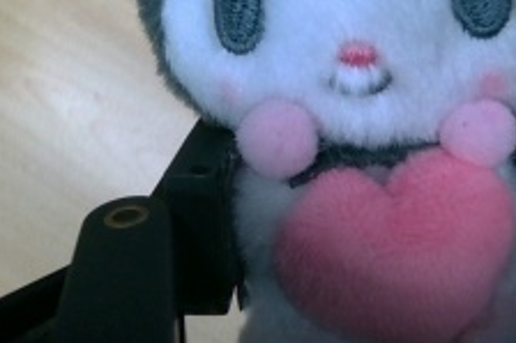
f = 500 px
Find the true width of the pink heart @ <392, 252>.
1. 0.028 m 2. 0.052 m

1.

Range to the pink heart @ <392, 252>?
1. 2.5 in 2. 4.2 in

1.

